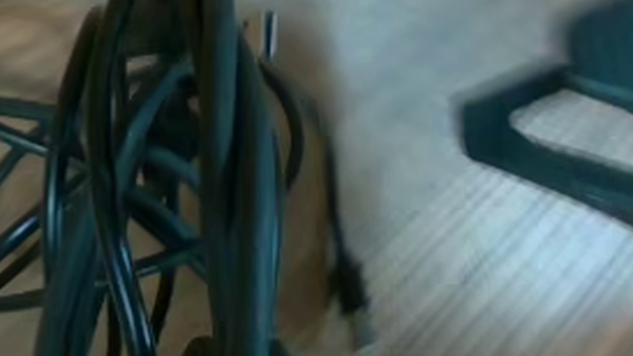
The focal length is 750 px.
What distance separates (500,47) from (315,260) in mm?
125

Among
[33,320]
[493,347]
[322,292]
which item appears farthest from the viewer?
[493,347]

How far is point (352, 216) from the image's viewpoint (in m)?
0.269

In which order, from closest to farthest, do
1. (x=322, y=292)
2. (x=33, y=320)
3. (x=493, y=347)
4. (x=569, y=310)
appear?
(x=33, y=320), (x=322, y=292), (x=493, y=347), (x=569, y=310)

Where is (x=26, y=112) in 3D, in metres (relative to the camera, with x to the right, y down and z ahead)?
(-0.084, -0.019, 0.209)

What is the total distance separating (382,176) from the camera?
0.910 ft

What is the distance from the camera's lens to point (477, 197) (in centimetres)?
30.2

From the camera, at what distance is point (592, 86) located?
138 mm

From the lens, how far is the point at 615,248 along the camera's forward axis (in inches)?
13.49

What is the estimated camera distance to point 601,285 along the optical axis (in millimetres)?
336

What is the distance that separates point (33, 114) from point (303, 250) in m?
0.100

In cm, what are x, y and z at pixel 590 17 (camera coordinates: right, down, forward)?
(5.0, -3.0, 14.0)

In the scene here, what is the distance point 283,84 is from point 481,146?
8.7cm

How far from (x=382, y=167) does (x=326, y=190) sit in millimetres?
26

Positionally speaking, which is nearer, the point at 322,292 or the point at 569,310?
the point at 322,292

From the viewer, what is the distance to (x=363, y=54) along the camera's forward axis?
277mm

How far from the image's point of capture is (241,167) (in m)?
0.088

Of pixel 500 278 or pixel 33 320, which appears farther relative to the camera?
pixel 500 278

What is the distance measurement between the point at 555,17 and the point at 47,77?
22.4 centimetres

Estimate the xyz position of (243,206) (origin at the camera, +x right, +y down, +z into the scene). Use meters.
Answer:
(-0.009, 0.003, 0.087)

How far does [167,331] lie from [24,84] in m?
0.086

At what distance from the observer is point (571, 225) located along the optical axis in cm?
32.9
